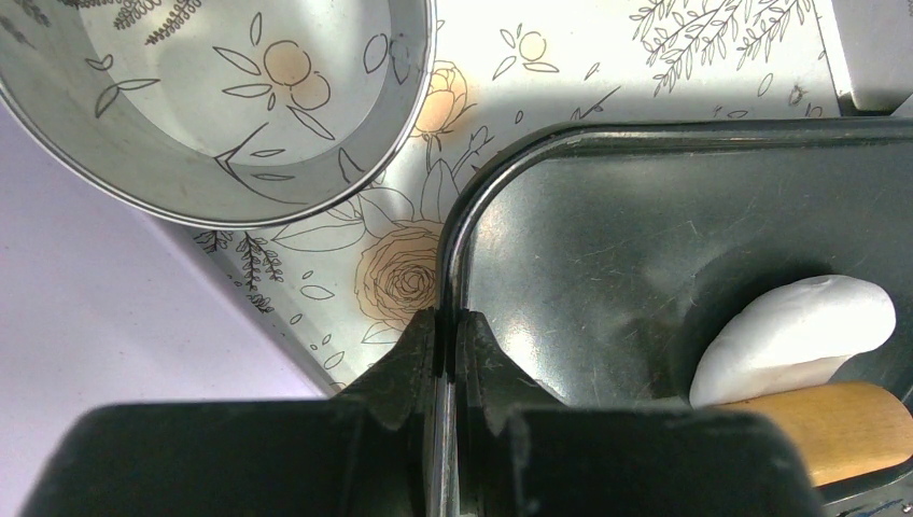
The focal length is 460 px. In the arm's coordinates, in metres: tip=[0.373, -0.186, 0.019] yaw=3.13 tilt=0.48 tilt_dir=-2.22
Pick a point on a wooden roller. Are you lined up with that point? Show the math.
Wooden roller: at (844, 420)
Spot straight below the gripper: (444, 307)
Error right in the image ≈ 0.164 m
Error up in the image ≈ -0.063 m
Image right, in the arm's axes = (cos(yaw), sin(yaw)) = (cos(3.13), sin(3.13)) = (-1.000, 0.012)
Image up, in the arm's axes = (-sin(yaw), cos(yaw)) = (-0.012, -1.000)
Move = error right × image right + error up × image up = 0.164 × (-1.000, 0.012) + (-0.063) × (-0.012, -1.000) = (-0.163, 0.065) m
Target = tip + move = (0.373, -0.186) + (-0.163, 0.065) = (0.210, -0.121) m
Distance to move = √((-0.163)² + 0.065²) = 0.175 m
Lined up (within 0.02 m)? 0.175 ≥ 0.02, so no
